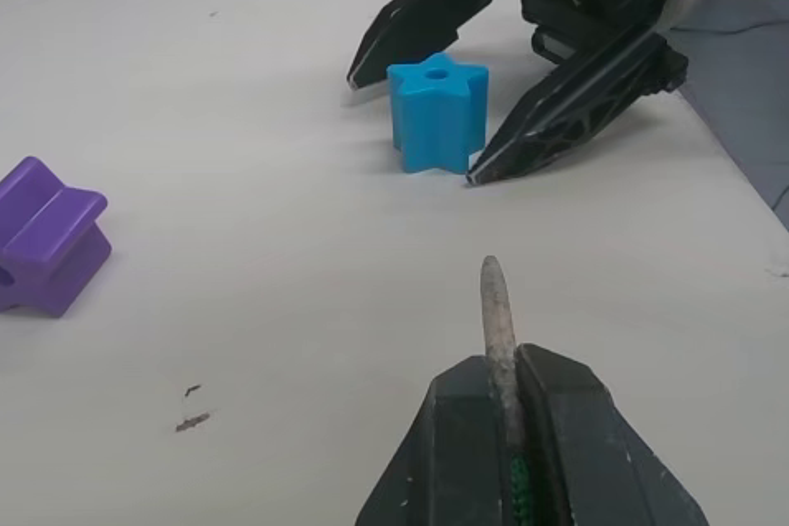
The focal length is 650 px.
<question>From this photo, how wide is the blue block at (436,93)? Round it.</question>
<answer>3 centimetres.</answer>
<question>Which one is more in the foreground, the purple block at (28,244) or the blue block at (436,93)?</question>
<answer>The purple block.</answer>
